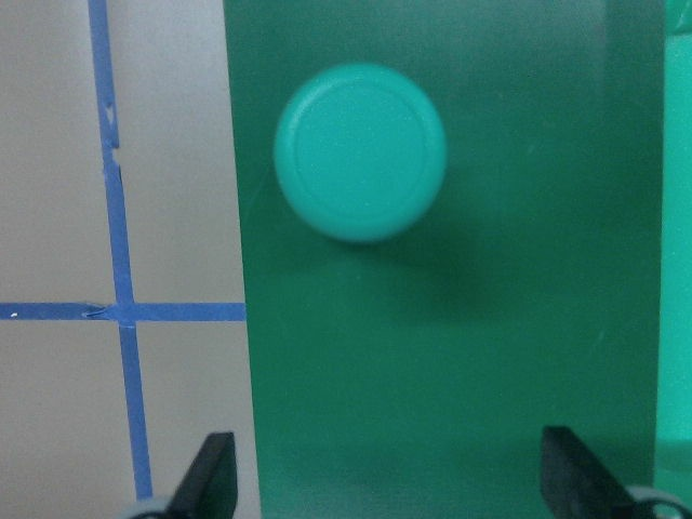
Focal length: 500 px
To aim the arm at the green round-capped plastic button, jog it 0.8 cm to the left and 9.0 cm up.
